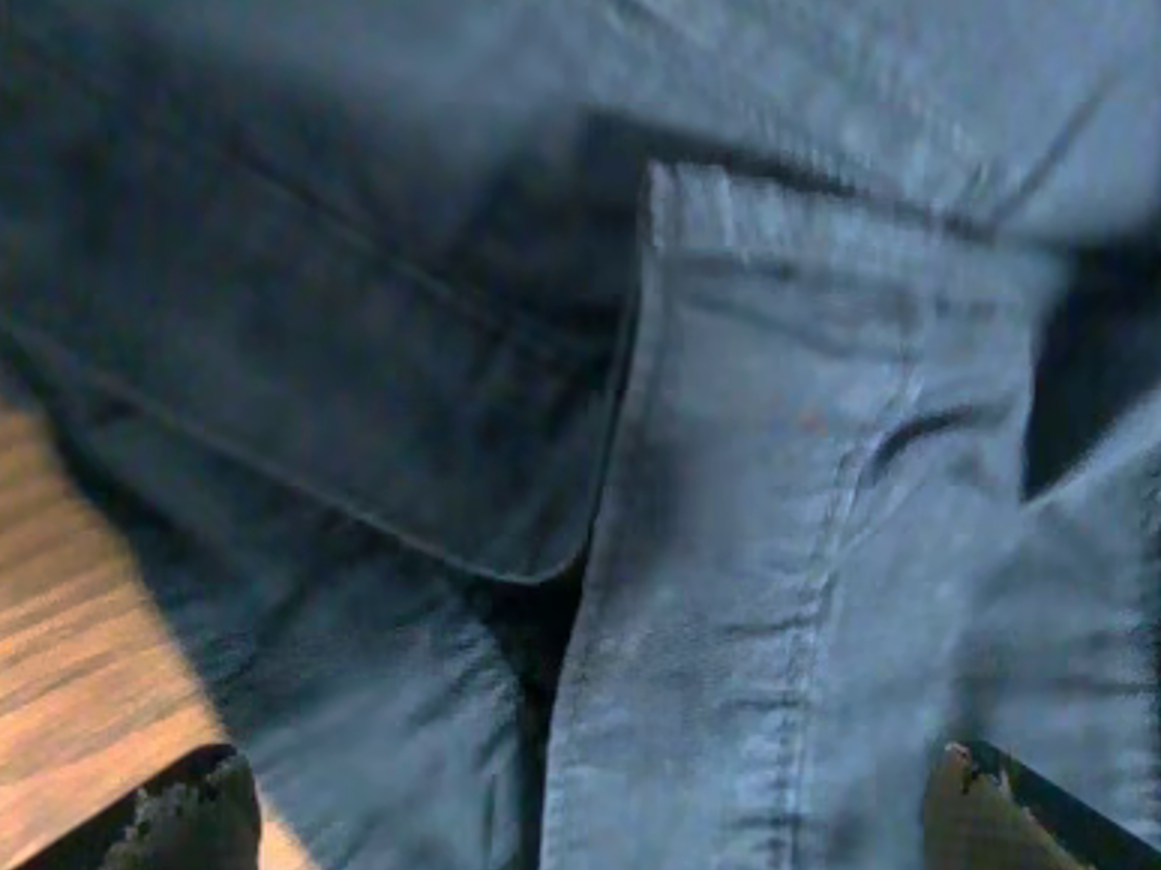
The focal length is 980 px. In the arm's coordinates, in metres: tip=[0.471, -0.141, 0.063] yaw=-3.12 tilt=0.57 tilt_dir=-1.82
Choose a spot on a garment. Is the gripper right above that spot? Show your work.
Garment: pixel (238, 151)
Going straight down, the gripper lands at: (524, 696)
Offset right in the picture ≈ -0.047 m
Offset up in the picture ≈ 0.087 m
Picture right, in the arm's axes = (cos(yaw), sin(yaw)) = (cos(-3.12), sin(-3.12)) = (-1.000, -0.022)
Picture up, in the arm's axes = (-sin(yaw), cos(yaw)) = (0.022, -1.000)
Move = offset right × picture right + offset up × picture up = -0.047 × (-1.000, -0.022) + 0.087 × (0.022, -1.000) = (0.049, -0.086) m
New position = tip + move = (0.471, -0.141) + (0.049, -0.086) = (0.520, -0.227) m
Length of the move = √(0.049² + (-0.086)²) = 0.099 m
Lined up (within 0.02 m)? 0.099 ≥ 0.02, so no
